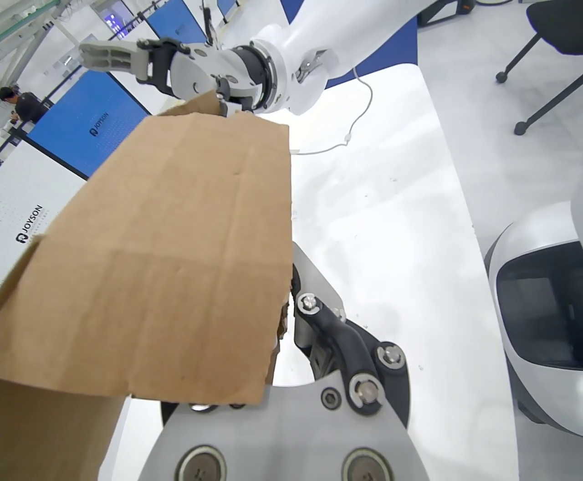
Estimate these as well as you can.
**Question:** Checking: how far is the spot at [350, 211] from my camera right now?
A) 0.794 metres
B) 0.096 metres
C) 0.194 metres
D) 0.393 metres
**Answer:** D

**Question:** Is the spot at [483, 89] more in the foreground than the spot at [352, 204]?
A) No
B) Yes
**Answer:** A

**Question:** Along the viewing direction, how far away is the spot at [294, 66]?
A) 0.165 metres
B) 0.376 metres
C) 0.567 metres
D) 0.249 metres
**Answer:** D

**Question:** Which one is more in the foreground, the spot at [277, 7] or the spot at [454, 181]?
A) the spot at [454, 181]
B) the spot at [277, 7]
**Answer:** A

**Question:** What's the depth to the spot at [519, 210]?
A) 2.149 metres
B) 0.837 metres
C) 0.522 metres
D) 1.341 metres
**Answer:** B

